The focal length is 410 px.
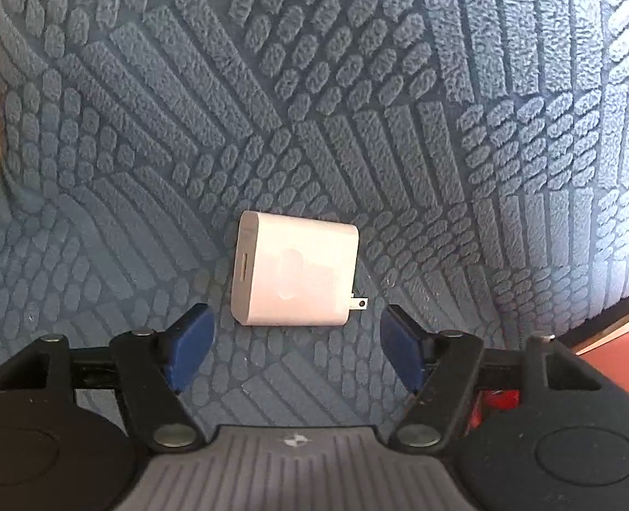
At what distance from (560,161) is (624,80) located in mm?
47

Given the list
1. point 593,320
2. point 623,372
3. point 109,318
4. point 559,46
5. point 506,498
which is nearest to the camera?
point 506,498

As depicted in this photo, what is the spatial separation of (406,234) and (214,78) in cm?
11.8

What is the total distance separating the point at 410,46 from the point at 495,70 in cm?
3.1

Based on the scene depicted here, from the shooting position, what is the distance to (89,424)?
5.9cm

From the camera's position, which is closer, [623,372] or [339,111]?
[339,111]

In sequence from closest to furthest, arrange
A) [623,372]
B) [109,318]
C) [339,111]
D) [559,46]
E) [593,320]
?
[559,46] → [339,111] → [109,318] → [623,372] → [593,320]

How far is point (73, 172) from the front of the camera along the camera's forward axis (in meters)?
0.151

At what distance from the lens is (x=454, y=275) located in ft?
0.736

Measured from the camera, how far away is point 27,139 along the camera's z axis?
0.425 ft

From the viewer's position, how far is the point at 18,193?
0.486 ft

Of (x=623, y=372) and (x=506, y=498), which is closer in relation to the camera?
(x=506, y=498)

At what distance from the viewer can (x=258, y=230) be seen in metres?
0.175

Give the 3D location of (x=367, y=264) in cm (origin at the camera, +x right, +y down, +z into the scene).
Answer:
(2.9, 0.5, 22.0)

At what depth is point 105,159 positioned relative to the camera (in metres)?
0.149

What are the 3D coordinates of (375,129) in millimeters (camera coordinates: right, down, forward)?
(23, -47, 147)

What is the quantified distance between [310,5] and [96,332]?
0.496 ft

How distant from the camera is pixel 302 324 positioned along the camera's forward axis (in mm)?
196

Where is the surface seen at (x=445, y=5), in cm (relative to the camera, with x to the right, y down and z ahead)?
(3.9, -7.2, 10.1)

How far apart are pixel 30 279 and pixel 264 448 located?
5.79 inches

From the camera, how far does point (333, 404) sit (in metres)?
0.200

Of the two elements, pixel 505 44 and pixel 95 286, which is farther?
pixel 95 286
